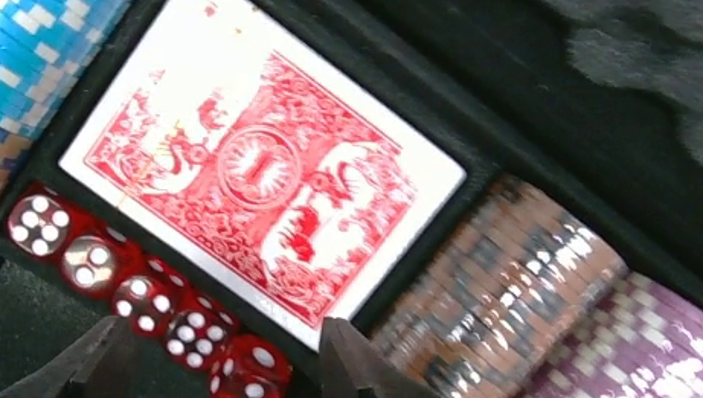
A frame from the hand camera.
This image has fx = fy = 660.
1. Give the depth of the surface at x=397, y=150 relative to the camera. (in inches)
Around 7.2 inches.
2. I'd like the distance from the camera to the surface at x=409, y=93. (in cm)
Around 17.9 centimeters.
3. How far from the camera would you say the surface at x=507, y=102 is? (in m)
Around 0.172 meters.
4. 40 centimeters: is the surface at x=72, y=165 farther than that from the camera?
No.
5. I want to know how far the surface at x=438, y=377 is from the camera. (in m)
Around 0.170 meters.
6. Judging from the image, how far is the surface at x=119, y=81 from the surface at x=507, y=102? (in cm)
Around 9.9 centimeters.
